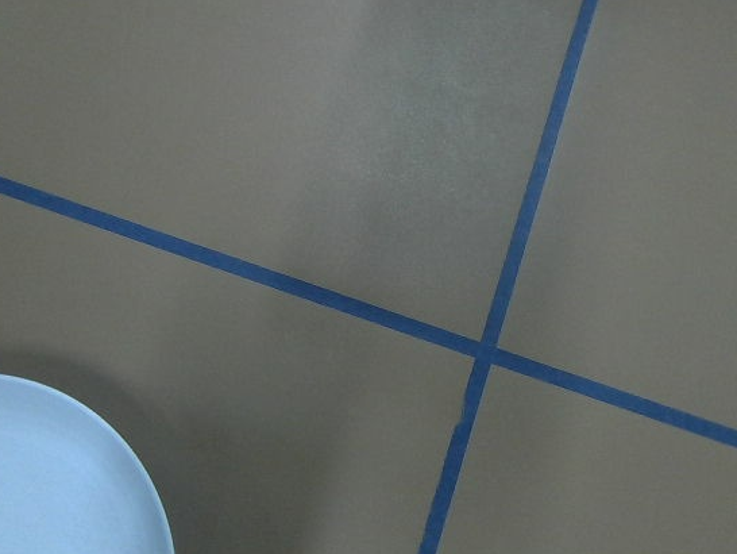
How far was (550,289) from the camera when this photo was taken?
389 millimetres

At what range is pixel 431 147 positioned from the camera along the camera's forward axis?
40.2 centimetres

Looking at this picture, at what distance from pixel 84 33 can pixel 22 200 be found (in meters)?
0.119

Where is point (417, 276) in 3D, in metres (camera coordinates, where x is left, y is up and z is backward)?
(-0.030, 0.000, -0.385)

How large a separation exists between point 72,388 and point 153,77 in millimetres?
201

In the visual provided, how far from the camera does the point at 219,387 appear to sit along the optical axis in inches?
14.41

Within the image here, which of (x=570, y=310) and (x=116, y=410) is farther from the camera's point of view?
(x=570, y=310)

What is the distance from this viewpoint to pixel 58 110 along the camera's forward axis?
1.283ft

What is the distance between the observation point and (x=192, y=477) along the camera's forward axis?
0.357m

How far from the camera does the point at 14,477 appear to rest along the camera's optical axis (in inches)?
13.69

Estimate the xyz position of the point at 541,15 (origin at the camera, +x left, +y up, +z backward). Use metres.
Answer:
(-0.118, 0.178, -0.426)

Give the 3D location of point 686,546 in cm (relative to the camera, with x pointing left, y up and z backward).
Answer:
(-18.2, -15.5, -36.6)

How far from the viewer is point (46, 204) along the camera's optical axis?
0.379 metres

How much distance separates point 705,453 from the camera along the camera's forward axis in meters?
0.376

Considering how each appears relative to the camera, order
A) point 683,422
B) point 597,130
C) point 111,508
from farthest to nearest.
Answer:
point 597,130, point 683,422, point 111,508

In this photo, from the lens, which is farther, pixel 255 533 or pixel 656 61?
pixel 656 61

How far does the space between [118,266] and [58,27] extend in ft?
0.553

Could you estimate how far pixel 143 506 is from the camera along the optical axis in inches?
13.33

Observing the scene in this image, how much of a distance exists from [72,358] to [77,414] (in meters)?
0.038

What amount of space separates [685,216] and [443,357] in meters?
0.181

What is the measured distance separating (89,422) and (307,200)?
17.9 cm

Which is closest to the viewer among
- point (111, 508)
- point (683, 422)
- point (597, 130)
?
point (111, 508)
